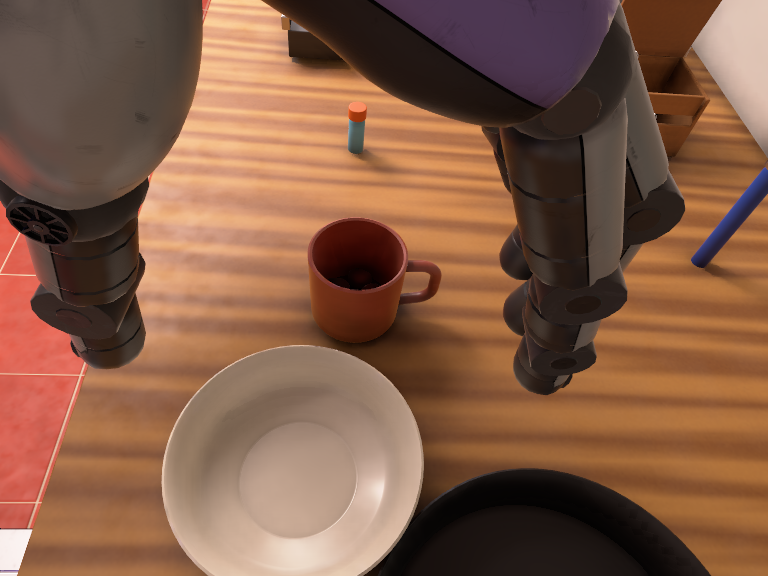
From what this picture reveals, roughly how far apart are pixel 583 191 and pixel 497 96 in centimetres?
4.0

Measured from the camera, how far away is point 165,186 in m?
0.647

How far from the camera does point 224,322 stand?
1.777 feet

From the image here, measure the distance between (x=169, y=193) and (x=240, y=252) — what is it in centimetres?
12.5

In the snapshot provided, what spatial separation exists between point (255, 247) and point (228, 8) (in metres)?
0.523

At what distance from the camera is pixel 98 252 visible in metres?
0.168

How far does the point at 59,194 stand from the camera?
13.3 cm

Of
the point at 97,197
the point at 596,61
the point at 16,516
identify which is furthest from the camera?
the point at 16,516

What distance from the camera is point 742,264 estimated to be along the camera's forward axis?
65.1cm

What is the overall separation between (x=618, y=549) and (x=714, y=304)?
309 mm

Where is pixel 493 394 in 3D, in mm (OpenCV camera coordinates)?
(102, 99, 519)

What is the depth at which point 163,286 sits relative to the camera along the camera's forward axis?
561mm

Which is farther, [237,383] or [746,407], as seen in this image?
[746,407]

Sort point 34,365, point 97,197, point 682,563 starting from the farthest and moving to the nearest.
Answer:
1. point 34,365
2. point 682,563
3. point 97,197

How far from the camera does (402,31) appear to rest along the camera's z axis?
9.9 centimetres

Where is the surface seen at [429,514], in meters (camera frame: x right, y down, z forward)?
(0.033, 0.166, 0.407)

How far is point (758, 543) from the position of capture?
1.499 ft

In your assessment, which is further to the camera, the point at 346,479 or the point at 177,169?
the point at 177,169

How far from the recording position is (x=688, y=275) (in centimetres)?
63.3

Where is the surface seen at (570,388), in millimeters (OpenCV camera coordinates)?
(178, 96, 530)

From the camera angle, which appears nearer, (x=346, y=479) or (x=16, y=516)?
(x=346, y=479)

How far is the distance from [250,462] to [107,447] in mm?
119

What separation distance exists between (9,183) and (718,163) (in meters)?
0.850
